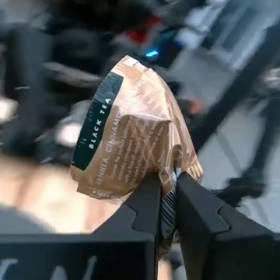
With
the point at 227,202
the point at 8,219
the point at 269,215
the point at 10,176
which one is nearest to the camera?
the point at 8,219

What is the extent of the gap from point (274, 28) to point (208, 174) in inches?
93.58

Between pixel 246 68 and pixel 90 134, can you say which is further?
pixel 246 68

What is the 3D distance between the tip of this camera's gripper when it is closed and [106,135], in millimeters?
35

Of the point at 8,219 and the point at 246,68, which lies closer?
the point at 8,219

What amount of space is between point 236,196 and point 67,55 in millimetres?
686

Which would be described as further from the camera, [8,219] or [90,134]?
[8,219]

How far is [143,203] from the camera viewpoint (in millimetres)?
75

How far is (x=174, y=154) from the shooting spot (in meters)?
0.102

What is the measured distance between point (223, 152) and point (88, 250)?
3.506m

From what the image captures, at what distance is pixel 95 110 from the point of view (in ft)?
0.324

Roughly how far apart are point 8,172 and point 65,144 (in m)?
0.155

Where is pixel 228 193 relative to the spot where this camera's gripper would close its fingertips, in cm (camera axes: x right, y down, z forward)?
(25.9, 14.2, 64.9)

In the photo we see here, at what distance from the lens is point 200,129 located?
22.95 inches

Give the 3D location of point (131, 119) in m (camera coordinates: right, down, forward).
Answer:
(-0.003, -0.008, 0.098)

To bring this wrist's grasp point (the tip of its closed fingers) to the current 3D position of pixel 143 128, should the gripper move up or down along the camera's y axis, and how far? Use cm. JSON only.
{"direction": "up", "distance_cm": 2.5}

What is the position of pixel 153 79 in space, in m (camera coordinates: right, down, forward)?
(0.006, -0.025, 0.105)

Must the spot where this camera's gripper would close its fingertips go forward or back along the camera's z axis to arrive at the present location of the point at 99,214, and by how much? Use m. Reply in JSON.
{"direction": "forward", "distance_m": 0.454}

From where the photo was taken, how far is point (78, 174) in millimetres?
105

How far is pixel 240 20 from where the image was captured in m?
4.060

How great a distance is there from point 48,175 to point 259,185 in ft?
1.806

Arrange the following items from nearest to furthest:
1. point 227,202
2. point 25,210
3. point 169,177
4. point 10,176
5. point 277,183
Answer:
point 169,177, point 25,210, point 10,176, point 227,202, point 277,183

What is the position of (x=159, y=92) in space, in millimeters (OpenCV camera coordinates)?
(8, -19, 103)

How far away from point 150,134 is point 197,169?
26mm

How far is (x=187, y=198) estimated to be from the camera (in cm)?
7.9

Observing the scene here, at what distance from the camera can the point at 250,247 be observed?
0.142ft

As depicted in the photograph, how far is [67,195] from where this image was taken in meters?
0.558
